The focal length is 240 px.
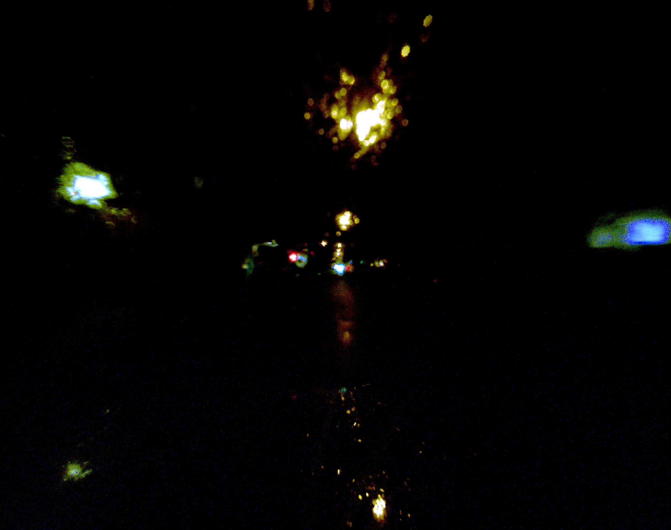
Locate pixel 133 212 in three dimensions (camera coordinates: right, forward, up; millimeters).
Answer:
(-15100, 17545, 4111)

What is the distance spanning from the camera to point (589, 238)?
846cm

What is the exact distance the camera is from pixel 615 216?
7691 millimetres

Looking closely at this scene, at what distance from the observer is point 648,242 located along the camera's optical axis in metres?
7.49

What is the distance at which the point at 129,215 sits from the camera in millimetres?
17555

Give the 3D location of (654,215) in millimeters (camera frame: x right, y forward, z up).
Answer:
(9317, 6914, 1527)

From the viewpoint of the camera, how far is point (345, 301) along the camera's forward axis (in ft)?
35.0

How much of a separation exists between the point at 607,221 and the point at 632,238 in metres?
0.85

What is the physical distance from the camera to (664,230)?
7091 millimetres

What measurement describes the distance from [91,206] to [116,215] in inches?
347

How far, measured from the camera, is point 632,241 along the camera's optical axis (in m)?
7.88

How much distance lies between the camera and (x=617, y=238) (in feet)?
27.2

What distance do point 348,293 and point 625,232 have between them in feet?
36.4

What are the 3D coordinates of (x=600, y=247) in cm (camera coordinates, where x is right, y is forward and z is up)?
(943, 842, 72)

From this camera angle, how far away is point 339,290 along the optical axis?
15623 mm
